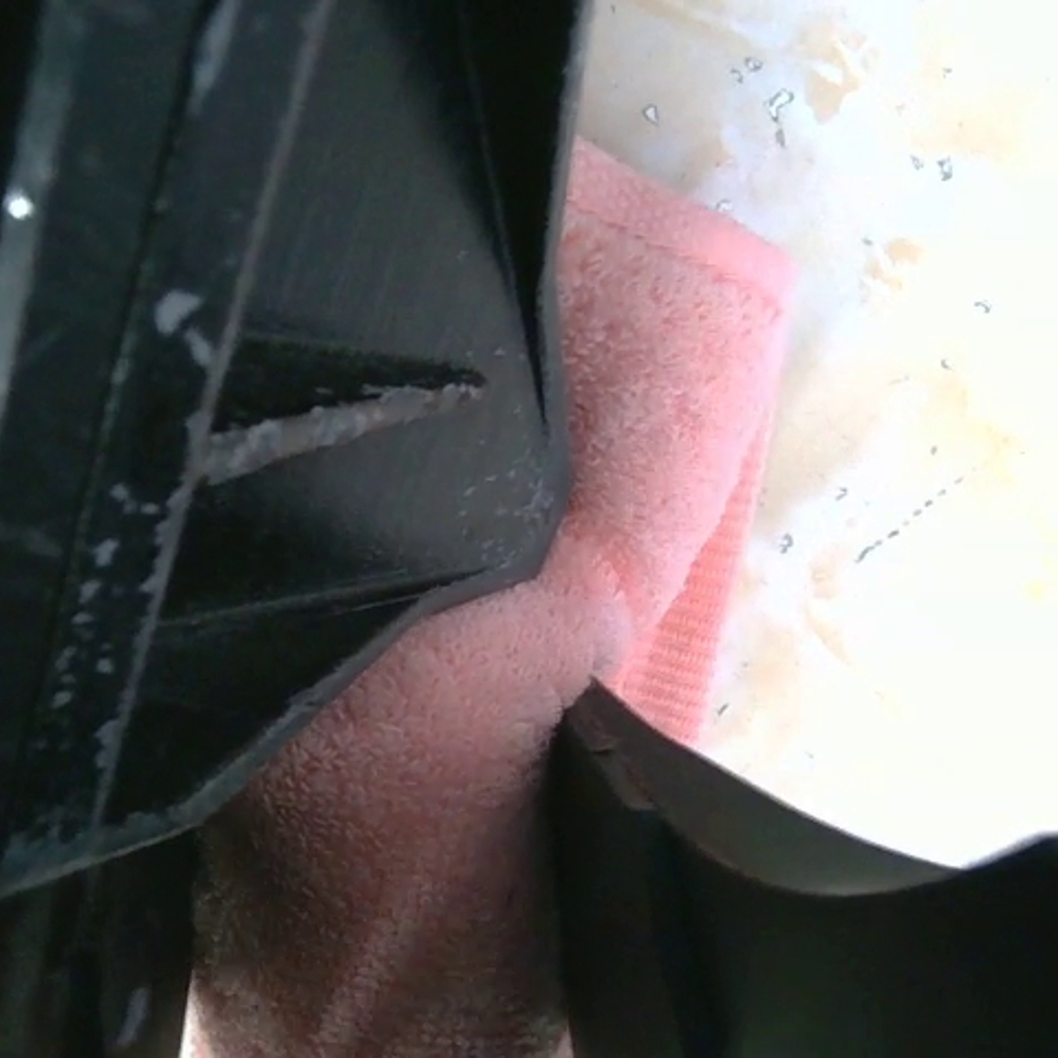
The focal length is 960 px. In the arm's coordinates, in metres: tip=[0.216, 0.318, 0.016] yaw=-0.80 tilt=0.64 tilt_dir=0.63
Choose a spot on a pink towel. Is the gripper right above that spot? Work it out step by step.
Pink towel: pixel (378, 946)
Where the gripper would land: (383, 666)
Gap right in the picture: about -0.005 m
Gap up in the picture: about -0.016 m
Picture right, in the arm's axes = (cos(yaw), sin(yaw)) = (cos(-0.80), sin(-0.80)) = (0.697, -0.717)
Picture up, in the arm's axes = (-sin(yaw), cos(yaw)) = (0.717, 0.697)
Move = gap right * picture right + gap up * picture up = -0.005 * (0.697, -0.717) + (-0.016) * (0.717, 0.697) = (-0.015, -0.008) m
Target = tip + move = (0.216, 0.318) + (-0.015, -0.008) = (0.201, 0.310) m
Length of the move = sqrt((-0.015)^2 + (-0.008)^2) = 0.017 m
Lined up (within 0.02 m)? 0.017 < 0.02, so yes
